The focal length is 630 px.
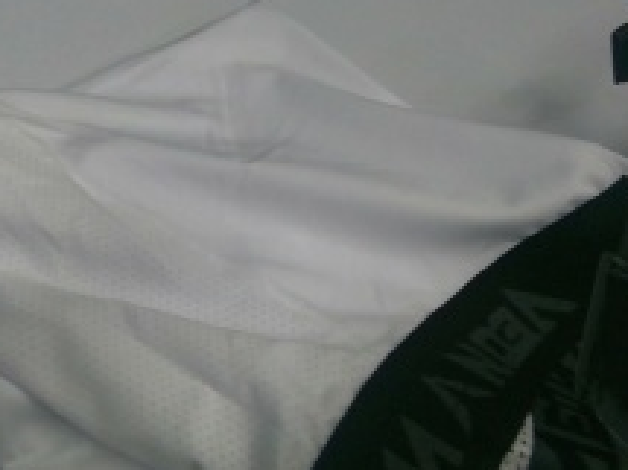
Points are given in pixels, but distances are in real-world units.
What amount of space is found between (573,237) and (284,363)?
116 millimetres

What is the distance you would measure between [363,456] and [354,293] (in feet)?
0.203

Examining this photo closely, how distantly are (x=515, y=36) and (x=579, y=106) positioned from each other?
2.48 inches

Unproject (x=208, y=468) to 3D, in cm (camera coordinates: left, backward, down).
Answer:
(2.4, -14.0, 5.2)

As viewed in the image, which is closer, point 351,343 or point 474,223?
point 351,343

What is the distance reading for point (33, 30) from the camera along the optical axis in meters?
0.259

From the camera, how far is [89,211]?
17.4 centimetres

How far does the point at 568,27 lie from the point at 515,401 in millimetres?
322

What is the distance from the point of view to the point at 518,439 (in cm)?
16.0

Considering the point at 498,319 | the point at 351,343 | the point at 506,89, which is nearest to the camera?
the point at 351,343

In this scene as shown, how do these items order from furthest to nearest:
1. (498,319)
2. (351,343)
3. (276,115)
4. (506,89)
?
(506,89), (276,115), (498,319), (351,343)

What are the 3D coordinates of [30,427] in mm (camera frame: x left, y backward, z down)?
(69, -146, 47)

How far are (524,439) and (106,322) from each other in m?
0.104

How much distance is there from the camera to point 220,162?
0.206 metres

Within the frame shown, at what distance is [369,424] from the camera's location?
6.01 inches

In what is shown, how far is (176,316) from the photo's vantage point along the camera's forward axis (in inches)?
6.23

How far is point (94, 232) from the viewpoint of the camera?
0.564ft

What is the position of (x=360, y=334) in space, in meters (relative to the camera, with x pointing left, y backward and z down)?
(-0.012, -0.183, 0.028)

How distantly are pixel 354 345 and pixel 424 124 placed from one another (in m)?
0.099

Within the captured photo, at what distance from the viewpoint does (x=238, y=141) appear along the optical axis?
230 millimetres

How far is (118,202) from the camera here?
184 mm

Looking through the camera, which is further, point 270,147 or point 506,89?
point 506,89

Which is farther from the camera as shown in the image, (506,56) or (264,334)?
(506,56)
